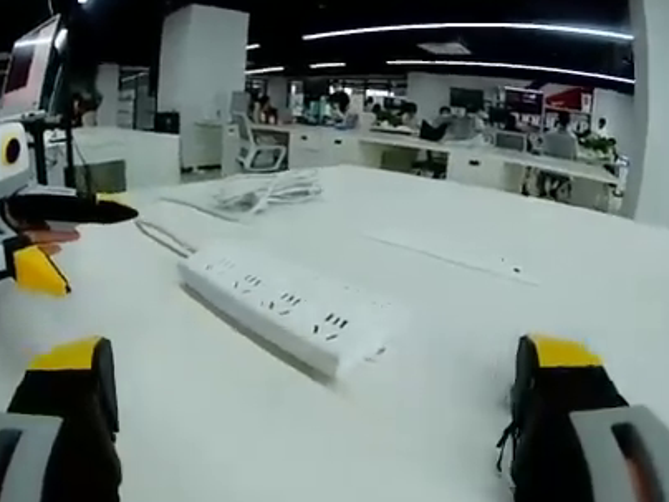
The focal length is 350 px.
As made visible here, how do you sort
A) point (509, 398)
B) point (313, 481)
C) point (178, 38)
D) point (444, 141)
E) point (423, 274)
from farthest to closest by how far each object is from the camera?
point (178, 38)
point (444, 141)
point (423, 274)
point (509, 398)
point (313, 481)

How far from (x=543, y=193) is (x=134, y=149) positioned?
449.1 centimetres

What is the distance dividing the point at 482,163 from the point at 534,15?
290.9cm

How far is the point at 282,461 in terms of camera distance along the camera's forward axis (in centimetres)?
16.8

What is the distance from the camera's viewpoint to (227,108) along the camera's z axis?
13.606ft

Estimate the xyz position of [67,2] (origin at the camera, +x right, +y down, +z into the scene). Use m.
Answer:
(-3.606, -3.157, 2.724)

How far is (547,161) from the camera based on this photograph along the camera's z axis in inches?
91.26

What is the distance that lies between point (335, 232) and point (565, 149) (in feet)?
13.33

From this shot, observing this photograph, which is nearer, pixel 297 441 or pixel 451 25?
pixel 297 441

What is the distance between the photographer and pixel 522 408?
83 millimetres

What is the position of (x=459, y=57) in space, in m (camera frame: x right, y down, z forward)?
(1.982, -2.881, 4.520)

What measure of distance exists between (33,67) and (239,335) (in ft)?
2.90

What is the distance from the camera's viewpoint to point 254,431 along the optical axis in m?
0.19

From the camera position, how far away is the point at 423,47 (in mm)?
4472

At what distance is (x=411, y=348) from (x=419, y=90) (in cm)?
532.9

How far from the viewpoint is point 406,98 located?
4776mm

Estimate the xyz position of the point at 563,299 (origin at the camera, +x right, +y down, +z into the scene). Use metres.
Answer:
(0.267, 0.067, 0.344)

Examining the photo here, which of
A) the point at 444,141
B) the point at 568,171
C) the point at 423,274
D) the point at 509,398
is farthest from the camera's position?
the point at 444,141

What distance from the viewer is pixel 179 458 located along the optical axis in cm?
15.6

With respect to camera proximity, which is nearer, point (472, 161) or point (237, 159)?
point (472, 161)

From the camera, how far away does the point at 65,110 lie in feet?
3.96

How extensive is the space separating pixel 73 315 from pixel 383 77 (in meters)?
5.32

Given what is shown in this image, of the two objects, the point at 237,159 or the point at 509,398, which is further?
the point at 237,159
